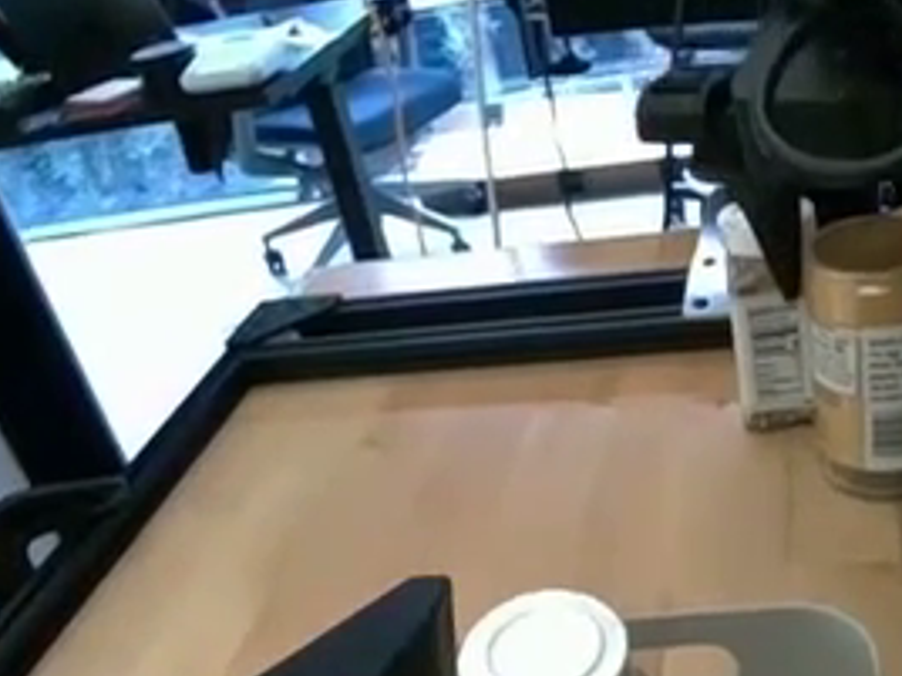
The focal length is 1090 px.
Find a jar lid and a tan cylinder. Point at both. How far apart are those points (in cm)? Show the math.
Jar lid: pixel (543, 660), depth ≈ 27.8 cm
Tan cylinder: pixel (880, 257), depth ≈ 44.9 cm
Offset in the image plane ≈ 18.8 cm
Depth offset = 44.9 - 27.8 = 17.1 cm
Total distance = √(offset in the image plane² + depth offset²) = √(18.8² + 17.1²) = 25.4 cm
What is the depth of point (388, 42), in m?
2.519
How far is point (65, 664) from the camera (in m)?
0.490
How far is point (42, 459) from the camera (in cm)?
134.8
